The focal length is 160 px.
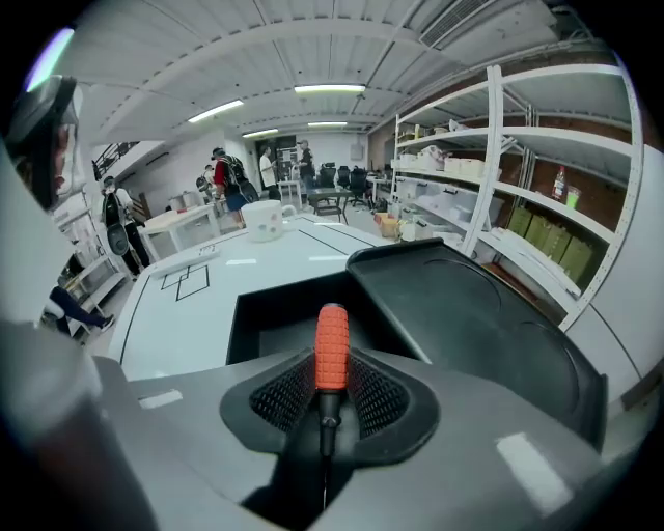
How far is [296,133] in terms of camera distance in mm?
4626

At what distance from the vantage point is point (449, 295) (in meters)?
0.126

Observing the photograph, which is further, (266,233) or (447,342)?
(266,233)

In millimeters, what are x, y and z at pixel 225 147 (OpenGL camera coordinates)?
(-3161, 3605, -3463)

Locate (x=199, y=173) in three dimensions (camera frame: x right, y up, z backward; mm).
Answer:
(-4030, 2897, -3515)

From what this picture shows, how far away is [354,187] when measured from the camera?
178.08 inches

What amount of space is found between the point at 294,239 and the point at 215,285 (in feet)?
0.720

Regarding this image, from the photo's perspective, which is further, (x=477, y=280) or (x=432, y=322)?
(x=477, y=280)

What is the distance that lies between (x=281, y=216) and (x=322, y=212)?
2.160m

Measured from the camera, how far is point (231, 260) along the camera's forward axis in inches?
12.39

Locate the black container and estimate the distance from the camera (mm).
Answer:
[268,316], 165 mm

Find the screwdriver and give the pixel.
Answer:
(332, 352)

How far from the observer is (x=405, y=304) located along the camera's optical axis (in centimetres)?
12.0

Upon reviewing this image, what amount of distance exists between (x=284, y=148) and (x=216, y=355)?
6.901m

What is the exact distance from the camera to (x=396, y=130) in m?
2.036

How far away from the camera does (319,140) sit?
4784mm

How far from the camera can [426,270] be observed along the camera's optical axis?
6.07 inches

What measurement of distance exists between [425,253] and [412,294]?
0.256 feet

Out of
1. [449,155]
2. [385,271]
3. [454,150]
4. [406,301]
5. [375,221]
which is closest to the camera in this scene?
[406,301]
